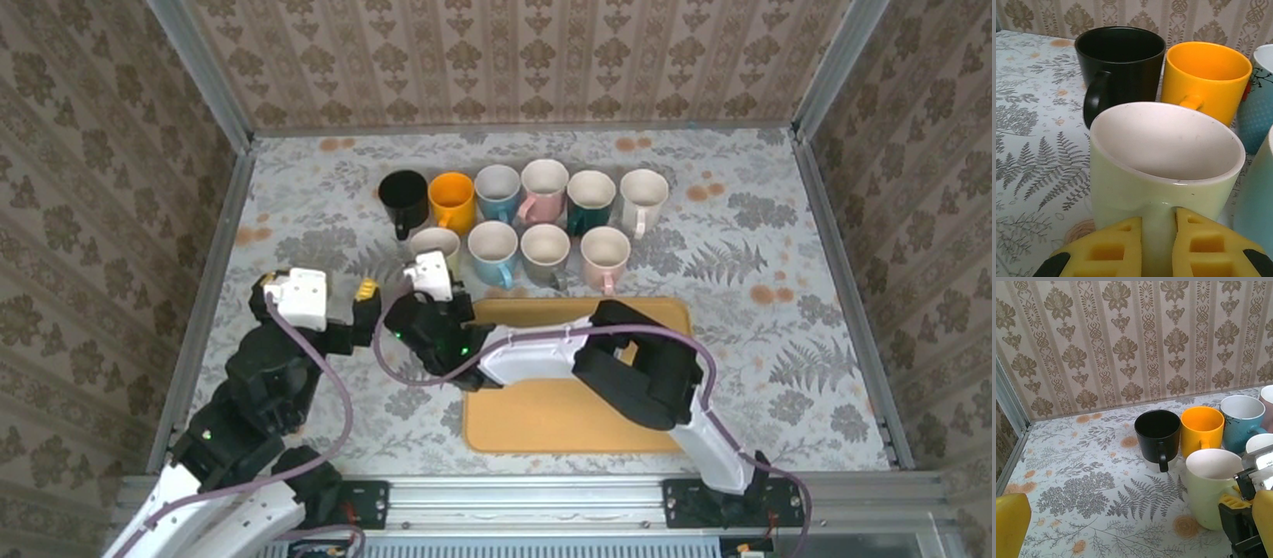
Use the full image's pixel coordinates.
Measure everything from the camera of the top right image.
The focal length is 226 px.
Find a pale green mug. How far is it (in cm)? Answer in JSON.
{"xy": [1162, 156], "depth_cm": 16.1}
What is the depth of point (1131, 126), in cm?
14.7
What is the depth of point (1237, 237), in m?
0.069
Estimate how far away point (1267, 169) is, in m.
0.122
